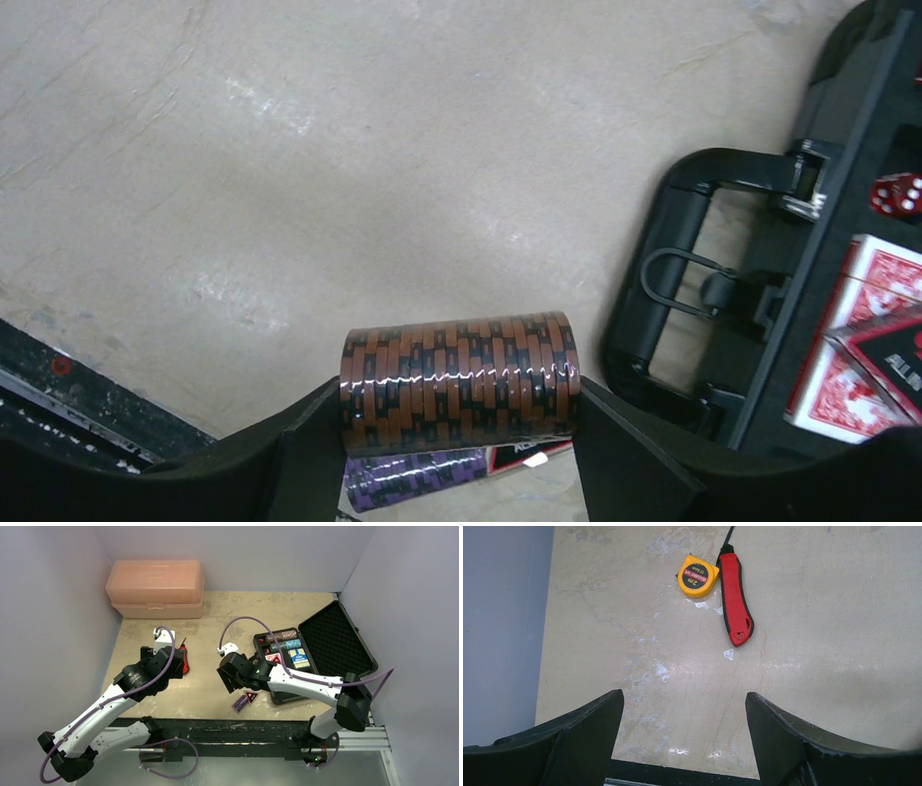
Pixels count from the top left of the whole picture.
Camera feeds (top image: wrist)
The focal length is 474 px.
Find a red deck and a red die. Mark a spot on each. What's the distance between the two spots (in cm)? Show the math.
Red deck: pixel (845, 384), depth ≈ 20.9 cm
Red die: pixel (897, 196), depth ≈ 21.6 cm
Offset in the image plane ≈ 9.0 cm
Depth offset = 21.6 - 20.9 = 0.7 cm
Straight-line distance = √(offset in the image plane² + depth offset²) = √(9.0² + 0.7²) = 9.0 cm
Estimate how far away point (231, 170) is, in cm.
24.1
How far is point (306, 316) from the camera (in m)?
0.251
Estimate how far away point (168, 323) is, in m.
0.247
